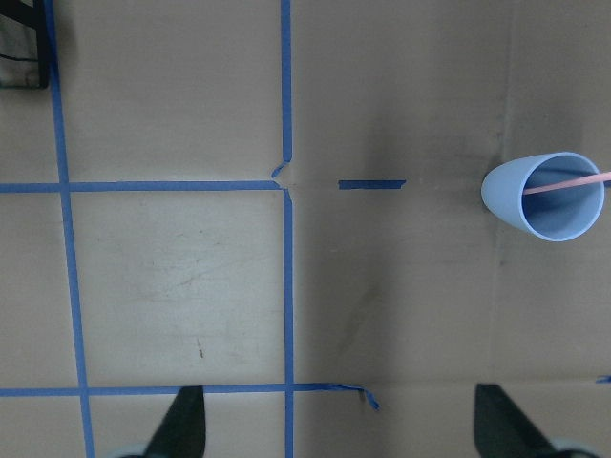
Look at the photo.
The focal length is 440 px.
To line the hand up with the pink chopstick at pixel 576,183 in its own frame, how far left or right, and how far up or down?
23.1 cm to the right / 7.5 cm up

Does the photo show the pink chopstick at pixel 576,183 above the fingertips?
yes

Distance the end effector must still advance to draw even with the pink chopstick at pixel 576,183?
~24.9 cm

